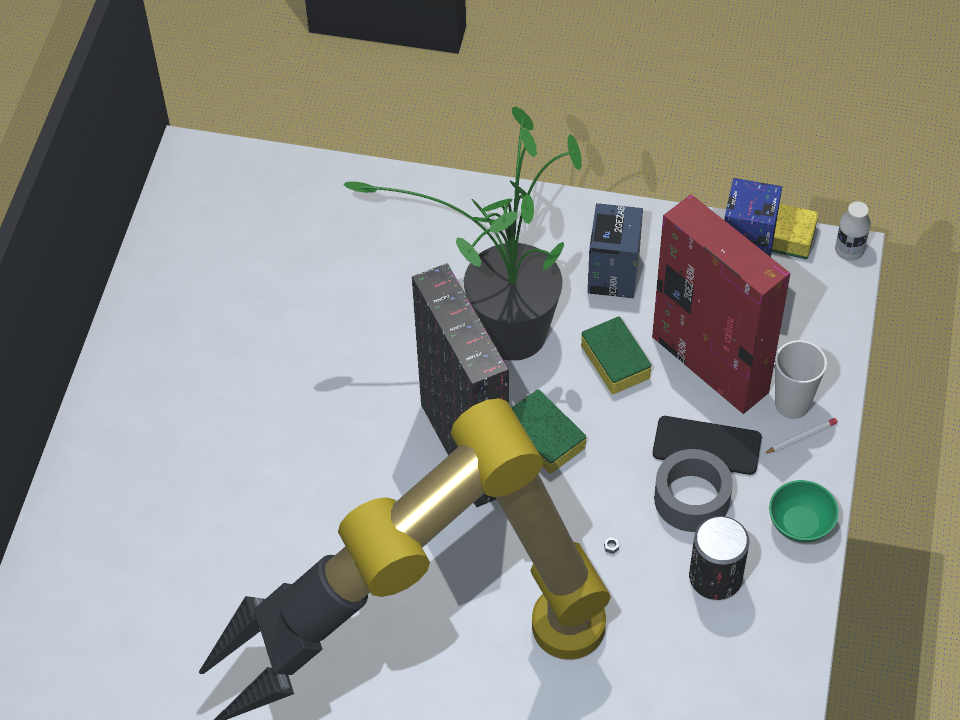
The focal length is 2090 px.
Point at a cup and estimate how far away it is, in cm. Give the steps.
Pixel: (797, 377)
Edges: (801, 340), (801, 417)
Apparent span = 417 − 340 = 77 px
Physical span ≈ 11.6 cm
Distance from the camera = focal length × physical span / apparent span = 2090 × 11.6 / 77 = 314.9 cm
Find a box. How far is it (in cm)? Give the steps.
Pixel: (614, 250)
Edges: (609, 295), (619, 206)
Apparent span = √((619 − 609)² + (295 − 206)²) = 90 px
Physical span ≈ 13.9 cm
Distance from the camera = focal length × physical span / apparent span = 2090 × 13.9 / 90 = 322.8 cm
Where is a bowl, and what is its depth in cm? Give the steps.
Pixel: (803, 511)
Edges: (779, 487), (826, 533)
Apparent span = √((826 − 779)² + (533 − 487)²) = 66 px
Physical span ≈ 9.1 cm
Distance from the camera = focal length × physical span / apparent span = 2090 × 9.1 / 66 = 288.2 cm
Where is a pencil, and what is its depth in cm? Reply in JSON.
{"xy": [802, 435], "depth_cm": 300.7}
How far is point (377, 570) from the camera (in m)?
2.31
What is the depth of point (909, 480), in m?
3.90
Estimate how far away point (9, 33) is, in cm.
457.3
